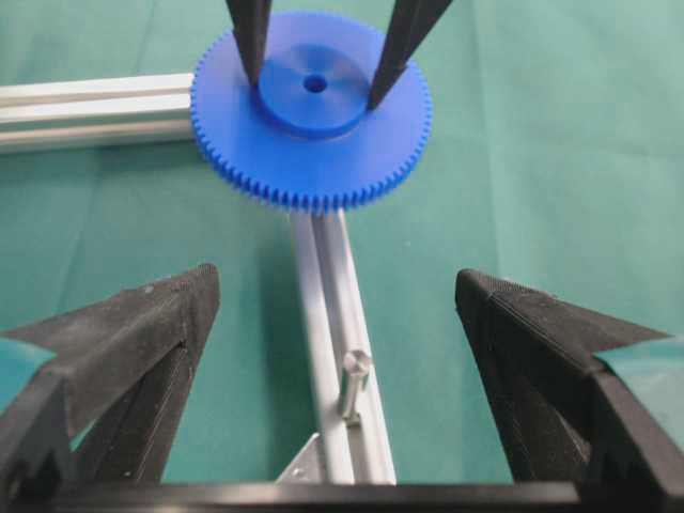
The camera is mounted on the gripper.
For the point at 324,285 and the point at 259,148, which is farther from the camera?
=> point at 324,285
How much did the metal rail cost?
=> The photo can't show what the metal rail cost.
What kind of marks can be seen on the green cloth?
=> The green cloth has faint creases and fold lines.
I need to know which is nearer the camera, the gear located at 312,107 or the point at 640,205.
=> gear located at 312,107
which of the pin located at 353,386 and the point at 77,27 does the camera see from farther away
=> point at 77,27
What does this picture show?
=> Dark gripper fingers are around a blue toothed gear above metal rails, one with an upright metal pin, on a green cloth.
